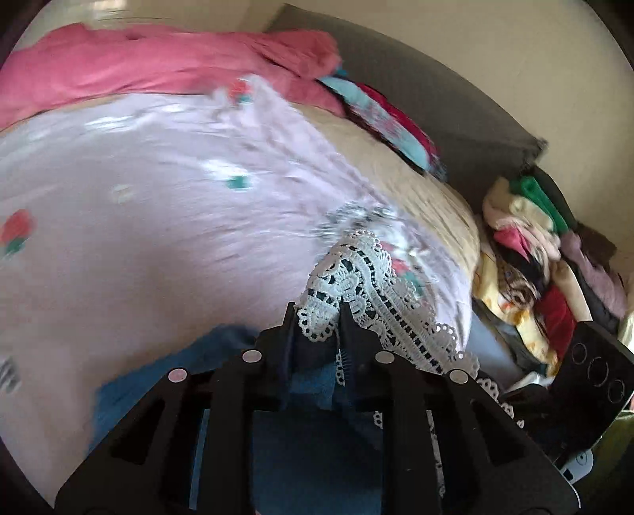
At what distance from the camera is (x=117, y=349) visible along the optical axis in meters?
0.122

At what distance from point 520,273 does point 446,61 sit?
1315 millimetres

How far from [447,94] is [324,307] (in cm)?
147.5

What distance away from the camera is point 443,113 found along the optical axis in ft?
3.449

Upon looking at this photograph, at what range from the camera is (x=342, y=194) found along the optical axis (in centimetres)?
40.2

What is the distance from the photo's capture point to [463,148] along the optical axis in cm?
106.7

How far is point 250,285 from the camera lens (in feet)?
0.719

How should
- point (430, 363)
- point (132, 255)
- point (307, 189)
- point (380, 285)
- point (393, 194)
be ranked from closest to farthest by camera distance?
1. point (430, 363)
2. point (380, 285)
3. point (132, 255)
4. point (307, 189)
5. point (393, 194)

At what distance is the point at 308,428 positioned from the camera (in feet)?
0.462

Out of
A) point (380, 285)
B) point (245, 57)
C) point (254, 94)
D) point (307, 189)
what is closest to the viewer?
point (380, 285)

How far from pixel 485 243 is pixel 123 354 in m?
1.072

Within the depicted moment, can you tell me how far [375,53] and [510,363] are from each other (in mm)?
1806

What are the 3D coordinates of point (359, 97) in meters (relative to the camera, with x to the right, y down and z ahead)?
(0.192, -0.699, 0.933)

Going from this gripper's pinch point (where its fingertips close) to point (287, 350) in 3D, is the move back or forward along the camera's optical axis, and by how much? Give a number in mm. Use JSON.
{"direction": "back", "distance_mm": 50}

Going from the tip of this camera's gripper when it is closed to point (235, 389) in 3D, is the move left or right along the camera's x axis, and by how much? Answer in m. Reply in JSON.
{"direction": "left", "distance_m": 0.024}

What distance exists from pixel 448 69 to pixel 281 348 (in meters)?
1.604

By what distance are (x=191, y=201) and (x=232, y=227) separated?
6.0 cm

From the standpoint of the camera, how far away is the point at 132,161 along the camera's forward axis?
237 millimetres

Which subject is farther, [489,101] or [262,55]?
[489,101]

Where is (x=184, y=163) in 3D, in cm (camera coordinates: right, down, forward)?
(-17.8, -11.9, 27.8)

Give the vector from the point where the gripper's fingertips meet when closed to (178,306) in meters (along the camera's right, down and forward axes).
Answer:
(-0.112, 0.009, 0.041)

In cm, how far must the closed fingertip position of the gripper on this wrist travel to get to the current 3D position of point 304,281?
12.3

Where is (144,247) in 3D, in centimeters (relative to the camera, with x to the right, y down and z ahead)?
(-15.9, -0.5, 18.5)

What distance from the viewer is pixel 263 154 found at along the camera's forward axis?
0.375 m

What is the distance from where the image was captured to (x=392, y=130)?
913 mm

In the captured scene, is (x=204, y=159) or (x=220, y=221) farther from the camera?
(x=204, y=159)

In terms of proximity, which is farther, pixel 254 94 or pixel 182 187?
pixel 254 94
